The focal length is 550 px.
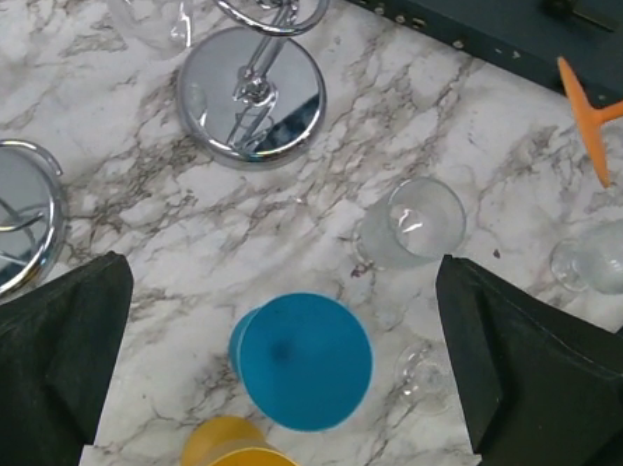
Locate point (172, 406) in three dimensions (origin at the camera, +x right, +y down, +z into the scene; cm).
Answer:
(-11.8, 14.7, 47.4)

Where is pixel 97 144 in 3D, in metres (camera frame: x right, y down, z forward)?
(-0.197, -0.081, 0.499)

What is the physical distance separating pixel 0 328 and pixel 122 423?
409 millimetres

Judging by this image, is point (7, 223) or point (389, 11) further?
point (389, 11)

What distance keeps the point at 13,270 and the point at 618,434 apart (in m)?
0.474

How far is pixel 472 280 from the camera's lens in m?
0.126

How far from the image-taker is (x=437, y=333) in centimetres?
53.5

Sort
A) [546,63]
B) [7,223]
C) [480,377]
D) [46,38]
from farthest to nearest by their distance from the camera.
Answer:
[546,63]
[46,38]
[7,223]
[480,377]

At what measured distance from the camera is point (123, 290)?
0.490 ft

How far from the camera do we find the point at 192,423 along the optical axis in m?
0.475

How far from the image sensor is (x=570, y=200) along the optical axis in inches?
23.41

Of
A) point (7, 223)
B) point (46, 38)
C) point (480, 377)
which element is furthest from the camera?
point (46, 38)

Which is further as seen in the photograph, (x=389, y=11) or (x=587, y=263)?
(x=389, y=11)

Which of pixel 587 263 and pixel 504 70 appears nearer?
pixel 587 263

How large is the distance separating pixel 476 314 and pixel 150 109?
0.457 m

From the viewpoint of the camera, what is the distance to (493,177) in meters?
0.580

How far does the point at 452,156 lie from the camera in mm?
574

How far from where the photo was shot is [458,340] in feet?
0.454

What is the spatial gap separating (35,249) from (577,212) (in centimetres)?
53.8

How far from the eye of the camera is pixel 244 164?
0.516m

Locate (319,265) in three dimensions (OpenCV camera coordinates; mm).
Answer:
(8, 30, 523)

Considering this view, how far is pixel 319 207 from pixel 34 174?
25.7cm
